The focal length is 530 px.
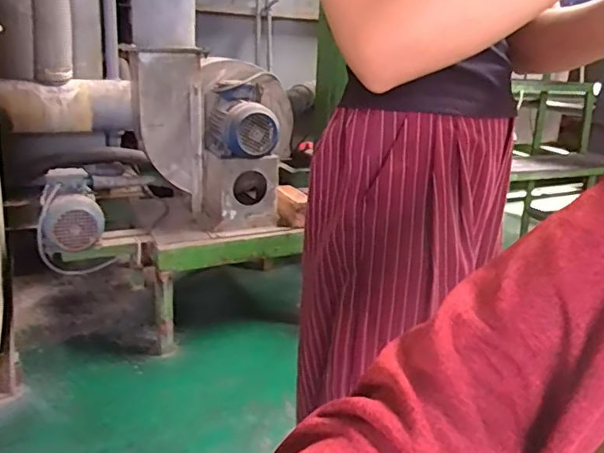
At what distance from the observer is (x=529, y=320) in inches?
8.63

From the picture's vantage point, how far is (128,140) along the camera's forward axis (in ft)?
7.57

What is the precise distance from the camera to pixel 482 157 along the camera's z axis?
524 mm

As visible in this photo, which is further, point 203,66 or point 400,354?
point 203,66

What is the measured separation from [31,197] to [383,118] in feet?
6.51

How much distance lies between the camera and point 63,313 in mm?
1907

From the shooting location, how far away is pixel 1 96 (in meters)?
1.79

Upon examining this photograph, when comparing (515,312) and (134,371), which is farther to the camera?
(134,371)

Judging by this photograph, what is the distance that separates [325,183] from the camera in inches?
22.05

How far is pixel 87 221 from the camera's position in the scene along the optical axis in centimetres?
145.1

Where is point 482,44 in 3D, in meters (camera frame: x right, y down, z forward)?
(0.133, -0.135, 0.374)

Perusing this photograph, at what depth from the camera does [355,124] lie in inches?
20.70

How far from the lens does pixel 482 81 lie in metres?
0.51

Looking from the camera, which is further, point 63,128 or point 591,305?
point 63,128

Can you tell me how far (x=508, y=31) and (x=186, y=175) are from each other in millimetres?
1547

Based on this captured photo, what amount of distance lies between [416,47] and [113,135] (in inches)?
79.30

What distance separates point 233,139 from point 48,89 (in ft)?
2.46

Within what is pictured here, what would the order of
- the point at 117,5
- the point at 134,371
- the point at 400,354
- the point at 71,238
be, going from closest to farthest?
the point at 400,354 → the point at 71,238 → the point at 134,371 → the point at 117,5

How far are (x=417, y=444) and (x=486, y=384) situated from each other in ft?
0.14

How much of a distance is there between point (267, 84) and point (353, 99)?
1.33m

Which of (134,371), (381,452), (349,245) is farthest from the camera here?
(134,371)

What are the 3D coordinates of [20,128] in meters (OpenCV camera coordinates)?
(-0.990, -0.349, 1.879)

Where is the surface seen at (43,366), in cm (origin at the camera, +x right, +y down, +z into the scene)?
(-80.1, 42.9, 171.9)
